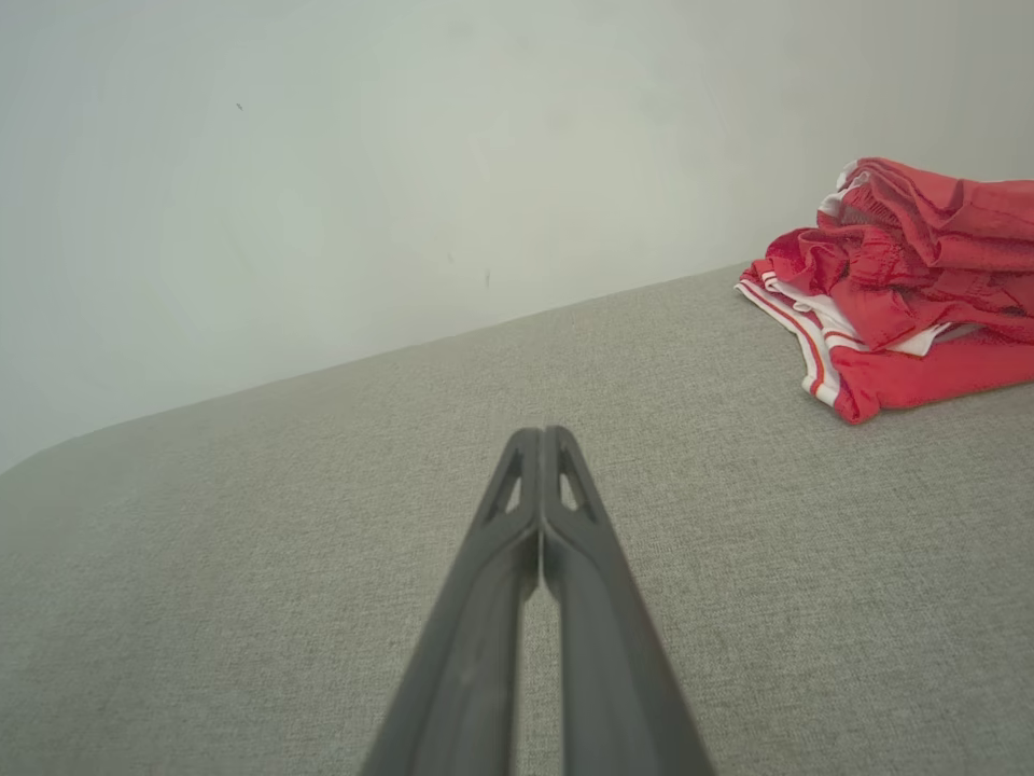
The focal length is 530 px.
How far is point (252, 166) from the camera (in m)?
0.577
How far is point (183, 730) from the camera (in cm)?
20.7
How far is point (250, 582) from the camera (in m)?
0.260
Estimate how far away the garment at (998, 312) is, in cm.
23.8
